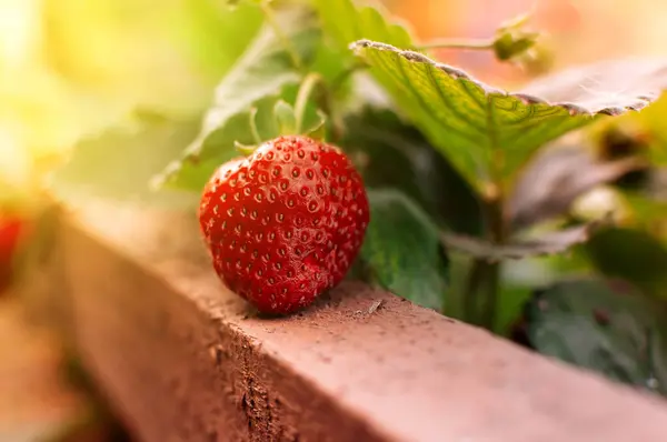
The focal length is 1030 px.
| nearer item, the surface at (315,372) vs the surface at (212,210) | the surface at (315,372) |
| the green leaf at (501,113) z distance from camera | 0.20 metres |
| the ripe red strawberry at (284,222) depth (from camera) | 0.19 metres |
| depth reading for the surface at (271,265) | 0.19 metres |
| Euclidean the ripe red strawberry at (284,222)–the green leaf at (501,113) | 0.05 metres |
